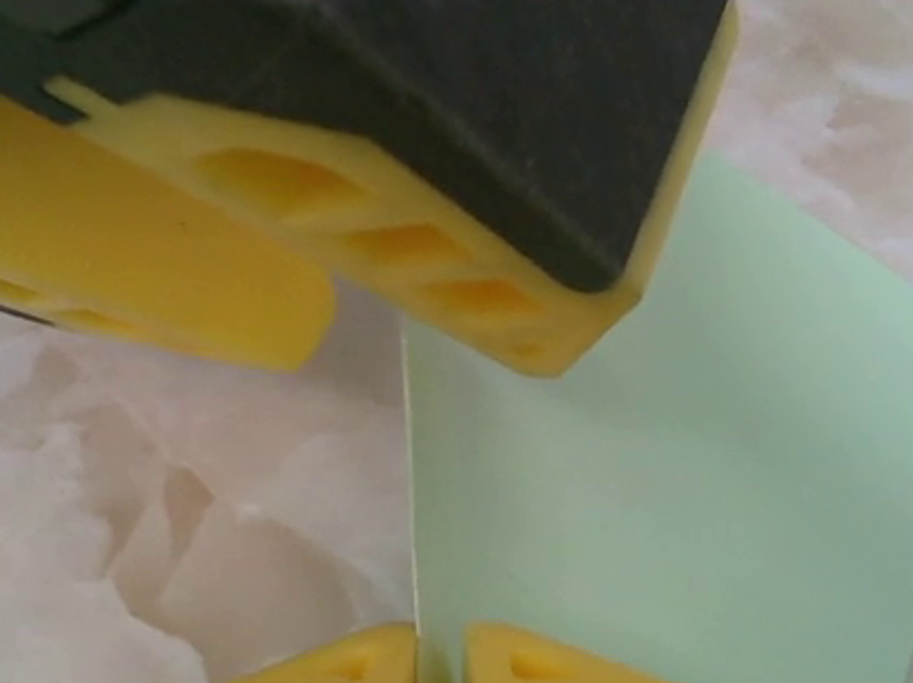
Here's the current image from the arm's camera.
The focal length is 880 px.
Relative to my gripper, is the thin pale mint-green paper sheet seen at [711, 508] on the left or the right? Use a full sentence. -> Horizontally, the thin pale mint-green paper sheet seen at [711, 508] is offset from the gripper to the right.
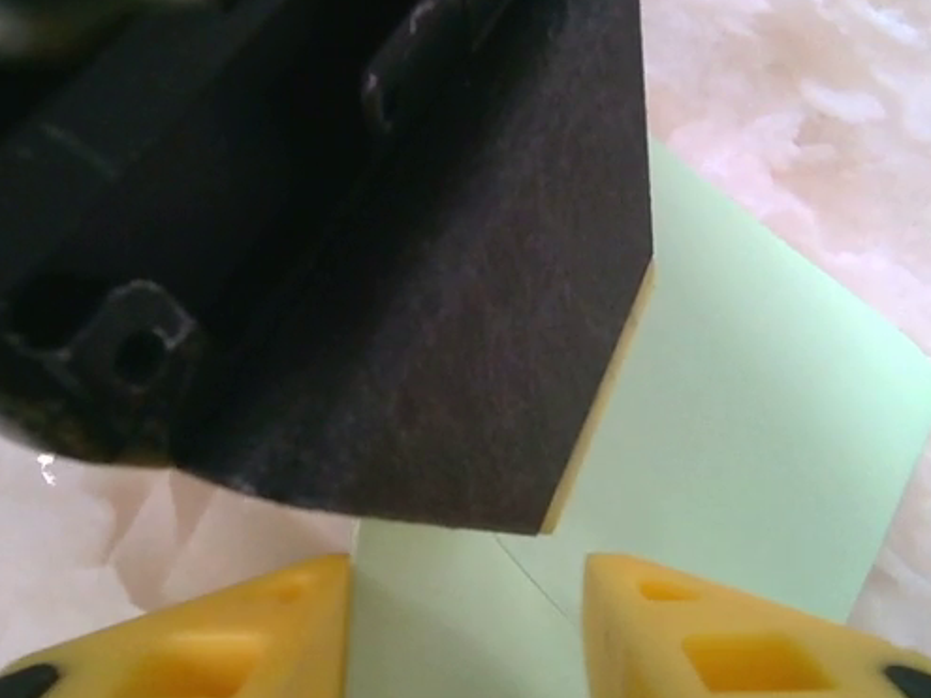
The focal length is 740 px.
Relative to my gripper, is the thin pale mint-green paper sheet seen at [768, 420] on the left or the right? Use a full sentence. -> Horizontally, the thin pale mint-green paper sheet seen at [768, 420] is offset from the gripper to the right.
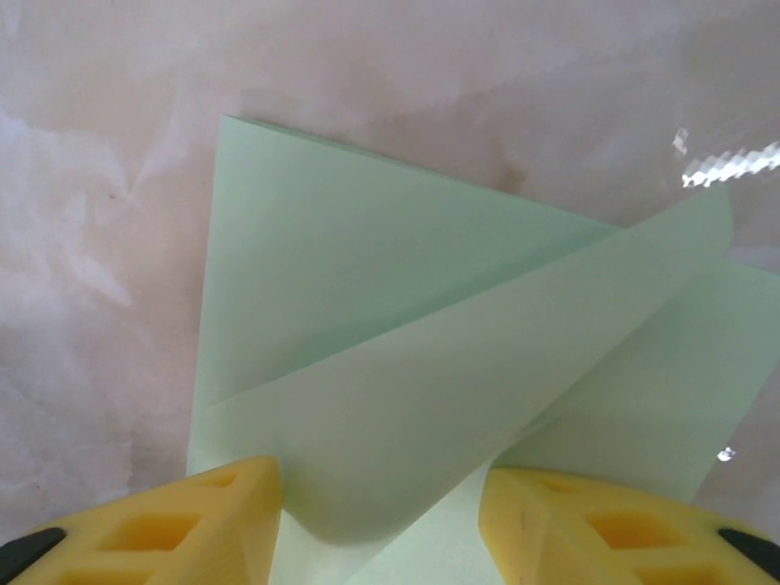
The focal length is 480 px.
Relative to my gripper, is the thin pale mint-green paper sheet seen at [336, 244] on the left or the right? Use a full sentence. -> Horizontally, the thin pale mint-green paper sheet seen at [336, 244] is offset from the gripper to the left.
